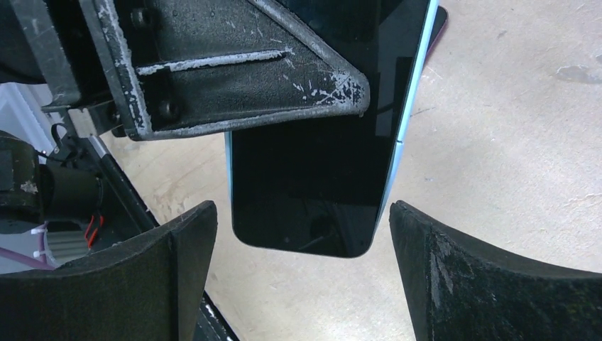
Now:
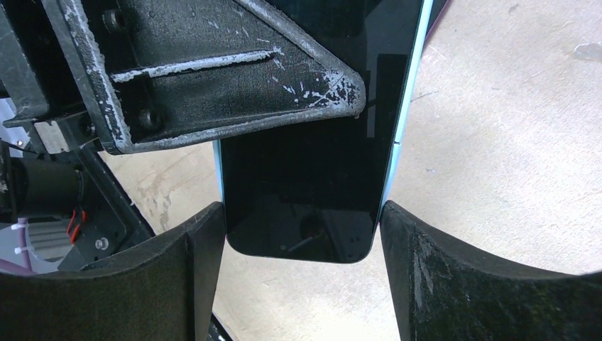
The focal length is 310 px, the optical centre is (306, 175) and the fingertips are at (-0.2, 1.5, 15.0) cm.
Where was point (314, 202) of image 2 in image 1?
[321, 198]
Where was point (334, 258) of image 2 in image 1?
[342, 251]
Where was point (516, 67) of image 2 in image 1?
[505, 86]
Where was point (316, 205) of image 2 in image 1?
[326, 201]
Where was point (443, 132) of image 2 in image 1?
[440, 144]
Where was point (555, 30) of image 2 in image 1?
[539, 54]
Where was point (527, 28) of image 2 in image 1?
[514, 52]
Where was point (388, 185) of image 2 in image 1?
[390, 183]
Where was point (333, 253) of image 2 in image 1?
[341, 247]
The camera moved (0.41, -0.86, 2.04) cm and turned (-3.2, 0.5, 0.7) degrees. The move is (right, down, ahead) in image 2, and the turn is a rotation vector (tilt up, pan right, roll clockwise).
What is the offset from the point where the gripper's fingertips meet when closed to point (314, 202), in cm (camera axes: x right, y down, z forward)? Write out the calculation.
Same point in image 1: (321, 198)
Lens distortion: small
Without the rotation = (321, 198) rotated by (3.2, -0.5, -0.7) degrees = (318, 180)
Shift in y = 180 - 202 = -22 px
Pixels from centre = 180 - 175 = 5 px
Depth = (focal length · move down - pixels from centre · move ahead) / shift = (310 · (-0.86) - 5 · 2.04) / (-22) = (-266.6 - 10.2) / (-22) = -276.8 / (-22) = 12.6 cm
Right of the camera = (x - centre x) · depth / focal length = (314 - 306) · 12.6 / 310 = 0.3 cm
Down from the camera = (y - centre y) · depth / focal length = (202 - 175) · 12.6 / 310 = 1.1 cm
From the fingertips = (right, down, depth) - fingertips = (0.3, 1.1, 12.6) - (-0.2, 1.5, 15.0) = (0.5, -0.4, -2.4) cm
Is that point where the fingertips would close? no
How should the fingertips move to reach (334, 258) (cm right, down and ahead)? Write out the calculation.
Same point in image 1: (342, 251)
Lens distortion: small
Without the rotation = (342, 251) rotated by (3.2, -0.5, -0.7) degrees = (340, 232)
Shift in y = 232 - 258 = -26 px
Pixels from centre = 232 - 175 = 57 px
Depth = (focal length · move down - pixels from centre · move ahead) / shift = (310 · (-0.86) - 57 · 2.04) / (-26) = (-266.6 - 116.28) / (-26) = -382.88 / (-26) = 14.7 cm
Right of the camera = (x - centre x) · depth / focal length = (334 - 306) · 14.7 / 310 = 1.3 cm
Down from the camera = (y - centre y) · depth / focal length = (258 - 175) · 14.7 / 310 = 3.9 cm
From the fingertips = (right, down, depth) - fingertips = (1.3, 3.9, 14.7) - (-0.2, 1.5, 15.0) = (1.5, 2.4, -0.3) cm
Is that point where the fingertips would close? maybe
